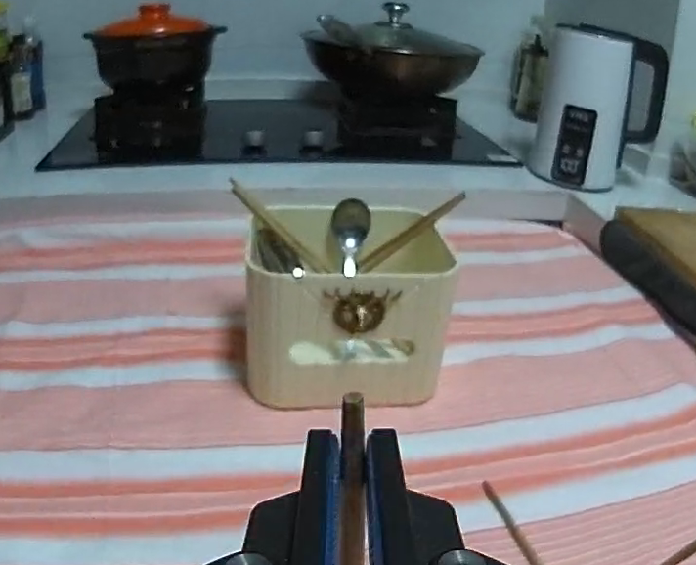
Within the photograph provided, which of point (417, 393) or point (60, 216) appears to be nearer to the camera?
point (417, 393)

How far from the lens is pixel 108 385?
1.459 ft

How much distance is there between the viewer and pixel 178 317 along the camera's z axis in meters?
0.537

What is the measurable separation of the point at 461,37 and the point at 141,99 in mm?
687

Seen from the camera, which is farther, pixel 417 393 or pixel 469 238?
pixel 469 238

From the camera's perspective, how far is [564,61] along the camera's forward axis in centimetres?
73.5

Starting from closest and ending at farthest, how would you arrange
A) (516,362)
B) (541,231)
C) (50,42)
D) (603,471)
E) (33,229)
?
(603,471) → (516,362) → (33,229) → (541,231) → (50,42)

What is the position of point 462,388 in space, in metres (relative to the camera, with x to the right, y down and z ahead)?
(0.093, 0.086, 0.479)

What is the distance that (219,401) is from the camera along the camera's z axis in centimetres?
44.5

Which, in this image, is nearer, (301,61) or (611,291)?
(611,291)

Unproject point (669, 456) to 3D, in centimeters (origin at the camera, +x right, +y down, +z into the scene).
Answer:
(25.0, 13.4, 40.8)

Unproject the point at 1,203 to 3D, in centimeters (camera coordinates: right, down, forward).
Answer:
(-42.1, -9.7, 64.5)

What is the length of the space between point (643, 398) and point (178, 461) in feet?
1.238

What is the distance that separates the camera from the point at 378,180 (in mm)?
755

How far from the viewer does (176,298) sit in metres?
0.564

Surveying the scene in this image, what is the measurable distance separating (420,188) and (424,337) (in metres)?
0.348

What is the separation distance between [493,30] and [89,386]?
1.093 meters

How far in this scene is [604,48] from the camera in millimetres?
700

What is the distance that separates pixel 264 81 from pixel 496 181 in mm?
583

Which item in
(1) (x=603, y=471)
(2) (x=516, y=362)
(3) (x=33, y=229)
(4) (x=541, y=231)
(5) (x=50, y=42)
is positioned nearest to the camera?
(1) (x=603, y=471)

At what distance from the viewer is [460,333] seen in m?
0.549

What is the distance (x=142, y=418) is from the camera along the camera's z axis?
16.39 inches

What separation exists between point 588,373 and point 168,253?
447mm
